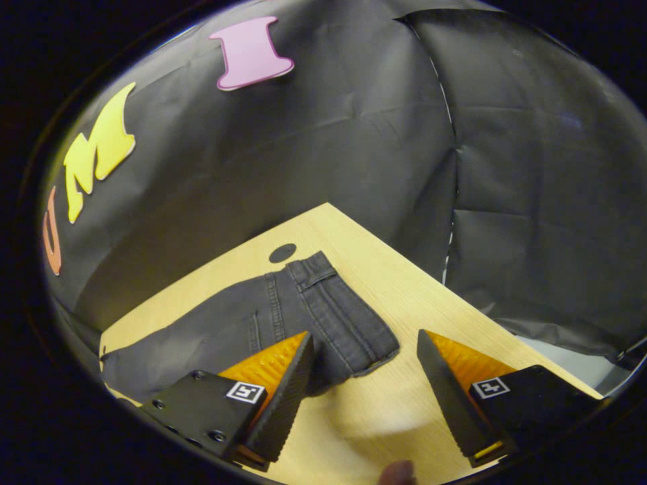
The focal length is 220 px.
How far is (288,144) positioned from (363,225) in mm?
281

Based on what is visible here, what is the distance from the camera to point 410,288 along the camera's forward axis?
202mm

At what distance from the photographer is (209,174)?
38.0cm

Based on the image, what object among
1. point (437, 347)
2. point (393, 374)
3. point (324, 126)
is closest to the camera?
point (437, 347)

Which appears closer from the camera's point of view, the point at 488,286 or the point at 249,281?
the point at 249,281

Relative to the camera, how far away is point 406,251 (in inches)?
23.07

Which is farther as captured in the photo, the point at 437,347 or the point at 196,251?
the point at 196,251

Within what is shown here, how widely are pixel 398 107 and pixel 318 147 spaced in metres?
0.220

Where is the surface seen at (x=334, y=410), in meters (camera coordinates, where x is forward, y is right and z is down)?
(0.119, 0.000, 0.146)

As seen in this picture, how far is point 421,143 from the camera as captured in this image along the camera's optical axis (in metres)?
0.437

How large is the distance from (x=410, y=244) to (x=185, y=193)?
59.1cm

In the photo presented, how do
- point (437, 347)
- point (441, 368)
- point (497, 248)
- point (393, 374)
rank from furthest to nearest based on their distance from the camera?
point (497, 248)
point (393, 374)
point (437, 347)
point (441, 368)

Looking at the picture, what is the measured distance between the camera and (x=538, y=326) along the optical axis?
460 millimetres

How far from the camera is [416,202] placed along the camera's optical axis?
1.668 ft

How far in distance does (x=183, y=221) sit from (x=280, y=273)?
0.968 ft

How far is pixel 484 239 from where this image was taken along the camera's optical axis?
1.742ft

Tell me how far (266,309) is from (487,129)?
61.3cm

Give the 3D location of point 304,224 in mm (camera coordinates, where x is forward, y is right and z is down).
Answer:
(446, -40, -42)

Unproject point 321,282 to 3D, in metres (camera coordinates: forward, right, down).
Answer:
(0.243, -0.003, 0.052)

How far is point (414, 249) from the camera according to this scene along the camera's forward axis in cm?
59.7

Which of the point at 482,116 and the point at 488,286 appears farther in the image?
the point at 488,286

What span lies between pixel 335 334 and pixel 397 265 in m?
0.119

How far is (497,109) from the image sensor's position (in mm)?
280
